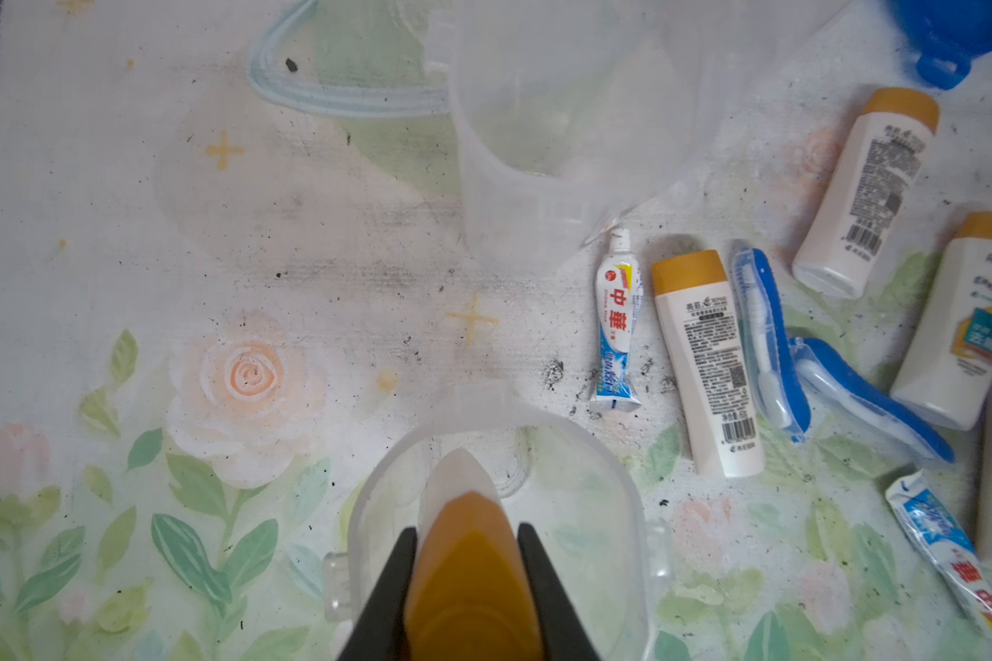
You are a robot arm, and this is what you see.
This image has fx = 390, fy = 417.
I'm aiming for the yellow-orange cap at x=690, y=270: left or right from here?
right
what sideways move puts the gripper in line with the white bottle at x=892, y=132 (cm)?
right 24.3 cm
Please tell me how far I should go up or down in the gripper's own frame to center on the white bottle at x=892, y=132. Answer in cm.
up 8.4 cm
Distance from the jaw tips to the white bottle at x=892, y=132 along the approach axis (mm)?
about 183 mm
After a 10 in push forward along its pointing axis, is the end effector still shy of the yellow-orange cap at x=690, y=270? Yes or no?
no
